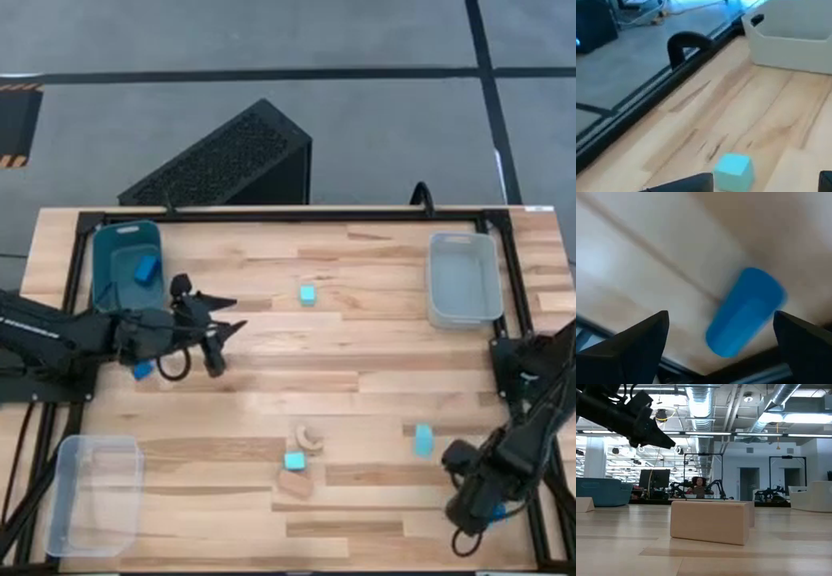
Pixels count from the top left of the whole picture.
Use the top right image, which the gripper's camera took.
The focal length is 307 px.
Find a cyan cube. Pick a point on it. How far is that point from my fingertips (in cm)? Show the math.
Where the fingertips would meet: at (765, 186), depth ~ 11.0 cm
Cyan cube: at (734, 172), depth ~ 30.6 cm
Ahead = object depth - fingertip depth = 30.6 - 11.0 = 19.6 cm
Right of the fingertips ~ -1.3 cm
Down from the fingertips ~ 2.1 cm
Total distance = sqrt(ahead**2 + right**2 + down**2) = sqrt(19.6**2 + (-1.3)**2 + 2.1**2) = 19.8 cm
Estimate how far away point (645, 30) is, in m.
3.39
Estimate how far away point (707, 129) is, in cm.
41.8
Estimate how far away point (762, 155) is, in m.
0.36
